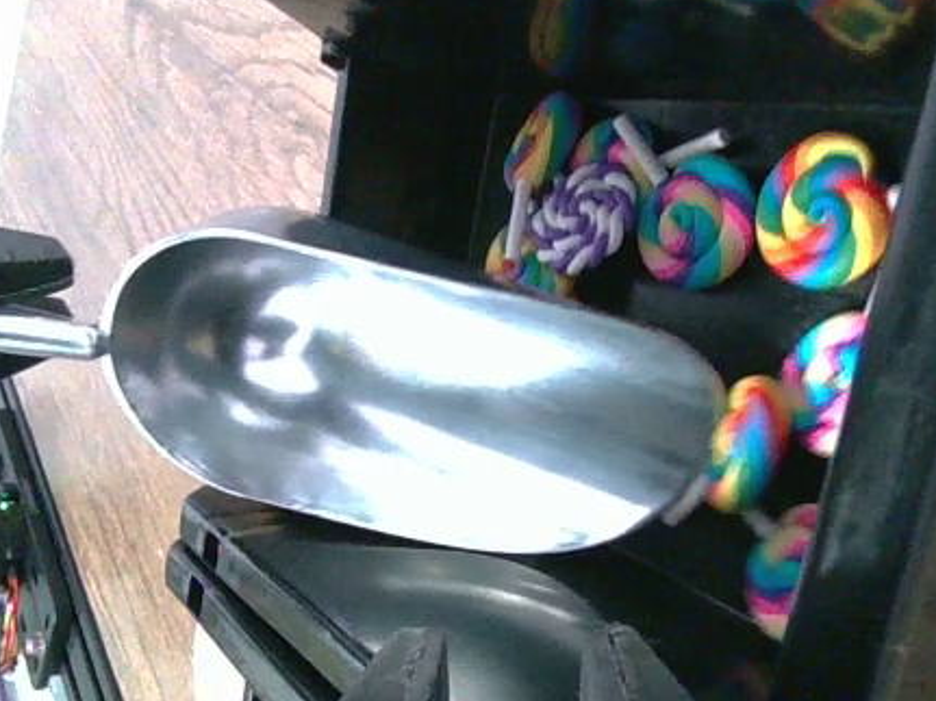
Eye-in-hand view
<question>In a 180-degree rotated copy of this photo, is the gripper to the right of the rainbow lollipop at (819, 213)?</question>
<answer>Yes.</answer>
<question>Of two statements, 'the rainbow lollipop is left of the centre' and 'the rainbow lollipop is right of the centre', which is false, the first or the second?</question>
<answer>The first.</answer>
